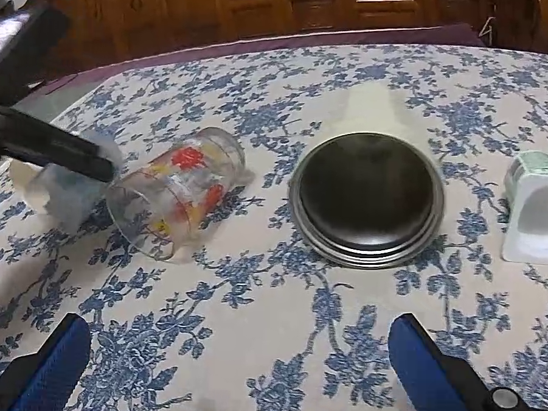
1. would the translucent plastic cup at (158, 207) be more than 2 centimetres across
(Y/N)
Y.
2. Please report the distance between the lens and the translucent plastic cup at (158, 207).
Approximately 24.7 centimetres.
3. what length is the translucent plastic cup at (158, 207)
Approximately 11.8 centimetres.
